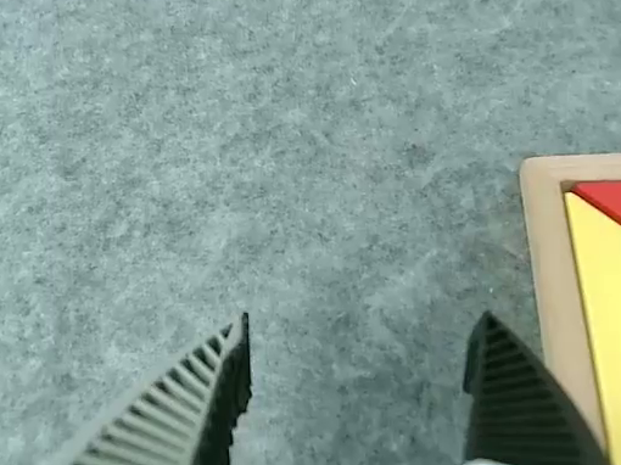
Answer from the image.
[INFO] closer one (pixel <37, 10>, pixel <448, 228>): pixel <448, 228>
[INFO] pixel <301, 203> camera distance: 19.5 cm
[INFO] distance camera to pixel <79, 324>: 18.4 cm
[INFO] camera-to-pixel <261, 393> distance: 16.7 cm
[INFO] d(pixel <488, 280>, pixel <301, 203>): 6.8 cm
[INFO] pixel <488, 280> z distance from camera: 17.4 cm
